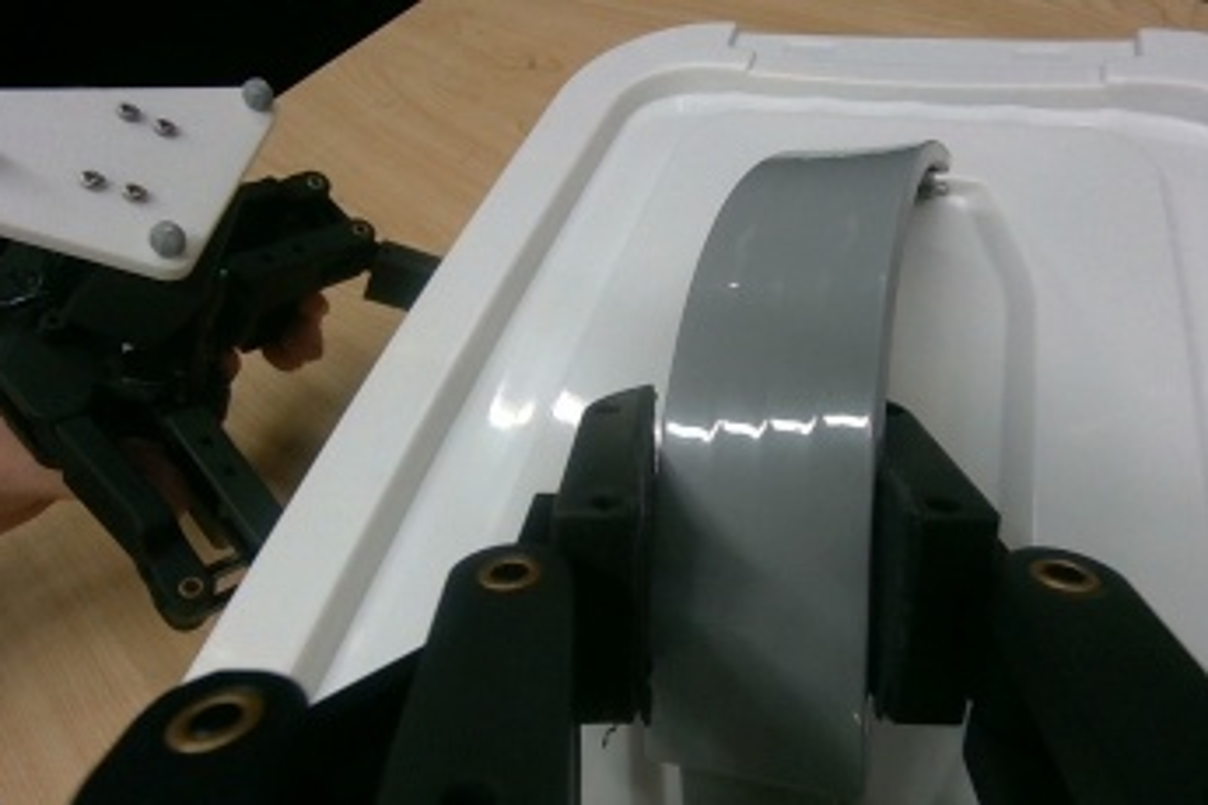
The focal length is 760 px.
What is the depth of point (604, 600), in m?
0.077
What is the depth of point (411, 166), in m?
0.422
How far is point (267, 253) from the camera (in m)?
0.228
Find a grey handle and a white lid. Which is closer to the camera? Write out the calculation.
Grey handle: at (789, 369), depth ≈ 9.2 cm
White lid: at (1048, 229), depth ≈ 17.2 cm
Comparison: 9.2 < 17.2
Closer to the camera: grey handle
